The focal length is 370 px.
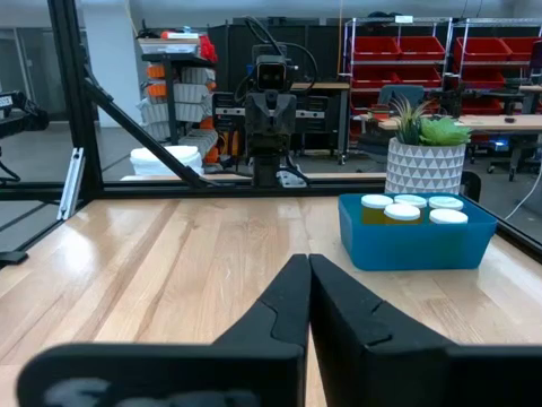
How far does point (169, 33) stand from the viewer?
2611mm

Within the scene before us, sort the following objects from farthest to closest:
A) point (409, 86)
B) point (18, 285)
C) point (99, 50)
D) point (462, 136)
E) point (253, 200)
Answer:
point (99, 50)
point (409, 86)
point (253, 200)
point (462, 136)
point (18, 285)

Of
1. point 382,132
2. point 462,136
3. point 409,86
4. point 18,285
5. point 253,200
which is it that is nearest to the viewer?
point 18,285

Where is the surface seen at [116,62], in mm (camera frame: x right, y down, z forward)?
(-1823, -1664, 4310)

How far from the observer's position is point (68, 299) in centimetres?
41.6

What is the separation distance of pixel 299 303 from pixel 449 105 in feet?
11.509

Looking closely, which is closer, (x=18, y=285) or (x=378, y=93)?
(x=18, y=285)

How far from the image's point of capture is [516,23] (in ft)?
13.086

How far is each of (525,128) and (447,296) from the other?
8.083 feet

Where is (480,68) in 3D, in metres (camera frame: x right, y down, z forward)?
(2.184, -1.406, 3.786)

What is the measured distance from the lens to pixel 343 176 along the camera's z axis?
0.844m

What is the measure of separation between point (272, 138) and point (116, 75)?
430.8 centimetres

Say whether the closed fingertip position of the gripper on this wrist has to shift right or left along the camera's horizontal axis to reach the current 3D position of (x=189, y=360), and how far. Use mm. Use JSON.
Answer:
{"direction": "left", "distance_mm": 18}

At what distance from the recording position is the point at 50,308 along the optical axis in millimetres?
400

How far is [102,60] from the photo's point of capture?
4298 mm

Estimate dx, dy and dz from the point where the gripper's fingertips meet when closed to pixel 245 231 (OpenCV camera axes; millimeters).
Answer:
(-52, 26, 490)

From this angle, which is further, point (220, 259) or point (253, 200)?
point (253, 200)

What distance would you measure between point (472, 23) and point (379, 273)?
454.7 centimetres

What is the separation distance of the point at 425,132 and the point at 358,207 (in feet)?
0.640

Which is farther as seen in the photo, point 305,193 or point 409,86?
point 409,86

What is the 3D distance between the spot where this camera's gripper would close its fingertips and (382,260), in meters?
0.377

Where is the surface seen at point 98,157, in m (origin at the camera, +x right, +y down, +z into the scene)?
(-0.353, -0.094, 0.746)

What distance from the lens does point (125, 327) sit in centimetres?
36.7

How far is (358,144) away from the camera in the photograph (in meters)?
3.424

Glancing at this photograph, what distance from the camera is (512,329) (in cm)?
35.9

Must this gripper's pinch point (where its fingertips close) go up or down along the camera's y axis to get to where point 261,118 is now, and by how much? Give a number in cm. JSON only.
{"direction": "up", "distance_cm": 14.7}

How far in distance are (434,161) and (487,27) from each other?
4.445 m
